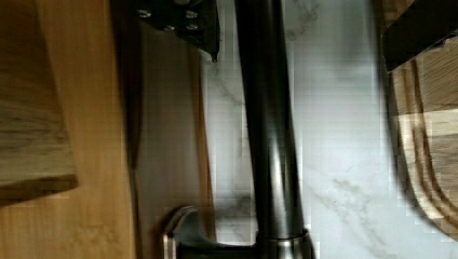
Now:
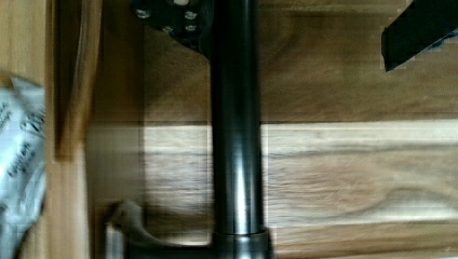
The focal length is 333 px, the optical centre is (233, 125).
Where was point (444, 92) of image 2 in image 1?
out of view
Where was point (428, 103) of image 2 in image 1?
out of view
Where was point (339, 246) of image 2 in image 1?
out of view
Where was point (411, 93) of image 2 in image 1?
out of view
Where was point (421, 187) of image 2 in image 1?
out of view
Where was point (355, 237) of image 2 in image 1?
out of view
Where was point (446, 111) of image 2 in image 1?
out of view
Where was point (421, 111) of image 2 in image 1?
out of view
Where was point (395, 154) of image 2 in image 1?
out of view
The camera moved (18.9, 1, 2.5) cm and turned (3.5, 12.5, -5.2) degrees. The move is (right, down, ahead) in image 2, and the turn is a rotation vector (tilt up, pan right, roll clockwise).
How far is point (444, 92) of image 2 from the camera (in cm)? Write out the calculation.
In image 1: out of view, so can't triangulate
Estimated depth ≈ 22.3 cm
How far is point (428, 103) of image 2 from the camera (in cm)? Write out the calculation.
In image 1: out of view, so can't triangulate
Estimated depth ≈ 22.1 cm
